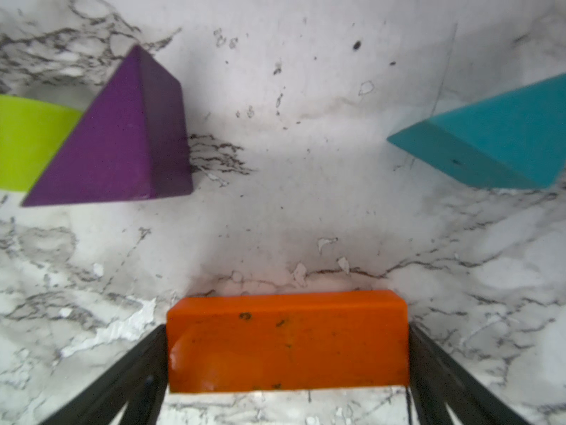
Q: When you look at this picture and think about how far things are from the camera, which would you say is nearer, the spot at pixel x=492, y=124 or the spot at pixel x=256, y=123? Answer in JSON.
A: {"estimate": "spot at pixel x=492, y=124"}
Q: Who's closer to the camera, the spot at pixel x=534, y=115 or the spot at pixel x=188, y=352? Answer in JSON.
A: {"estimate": "spot at pixel x=534, y=115"}
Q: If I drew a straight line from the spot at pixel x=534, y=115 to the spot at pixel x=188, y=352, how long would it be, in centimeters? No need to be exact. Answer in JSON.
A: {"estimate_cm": 13}
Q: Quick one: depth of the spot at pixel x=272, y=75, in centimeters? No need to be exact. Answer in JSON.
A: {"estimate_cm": 9}
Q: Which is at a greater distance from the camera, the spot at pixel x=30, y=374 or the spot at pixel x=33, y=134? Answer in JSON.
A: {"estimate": "spot at pixel x=30, y=374"}
